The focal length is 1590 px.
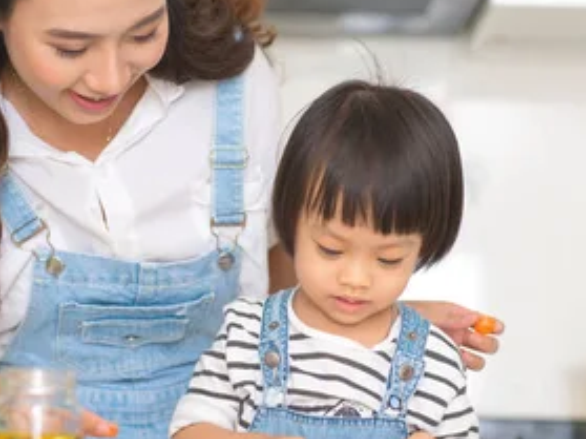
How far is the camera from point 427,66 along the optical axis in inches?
120

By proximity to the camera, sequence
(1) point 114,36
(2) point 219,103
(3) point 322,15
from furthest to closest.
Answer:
(3) point 322,15, (2) point 219,103, (1) point 114,36

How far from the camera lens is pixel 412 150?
4.96 ft

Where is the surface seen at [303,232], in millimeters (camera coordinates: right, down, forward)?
(10, 12, 1536)

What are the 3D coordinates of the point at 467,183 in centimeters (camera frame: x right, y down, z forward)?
(33, -7, 298)

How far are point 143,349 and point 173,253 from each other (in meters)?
0.11

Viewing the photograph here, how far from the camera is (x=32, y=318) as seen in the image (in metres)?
1.71

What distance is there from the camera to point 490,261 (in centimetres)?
301

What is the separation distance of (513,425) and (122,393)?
1383 millimetres

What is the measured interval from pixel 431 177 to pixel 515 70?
1.59 meters

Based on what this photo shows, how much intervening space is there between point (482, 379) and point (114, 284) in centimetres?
138

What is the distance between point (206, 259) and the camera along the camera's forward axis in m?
1.74

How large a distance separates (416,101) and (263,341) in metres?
0.28

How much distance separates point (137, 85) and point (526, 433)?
1.41 meters

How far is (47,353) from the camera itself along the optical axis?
5.65 ft

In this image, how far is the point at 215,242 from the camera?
1765 mm

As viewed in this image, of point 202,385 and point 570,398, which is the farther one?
point 570,398

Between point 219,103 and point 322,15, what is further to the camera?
point 322,15

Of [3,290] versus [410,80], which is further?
[410,80]

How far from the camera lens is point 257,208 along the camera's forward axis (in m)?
1.78

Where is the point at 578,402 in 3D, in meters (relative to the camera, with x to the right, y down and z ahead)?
(0.53, 0.34, 2.96)

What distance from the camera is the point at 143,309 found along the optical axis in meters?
1.71

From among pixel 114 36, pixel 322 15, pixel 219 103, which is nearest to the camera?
pixel 114 36
